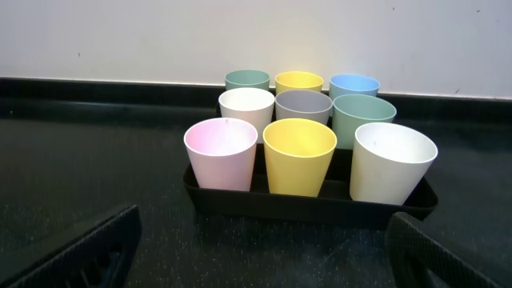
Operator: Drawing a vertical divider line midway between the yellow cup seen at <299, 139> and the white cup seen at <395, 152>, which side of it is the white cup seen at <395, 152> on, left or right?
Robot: right
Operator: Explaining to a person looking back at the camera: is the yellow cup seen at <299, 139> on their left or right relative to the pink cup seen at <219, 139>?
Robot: left
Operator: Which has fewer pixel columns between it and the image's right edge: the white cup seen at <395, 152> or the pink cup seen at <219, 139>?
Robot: the white cup
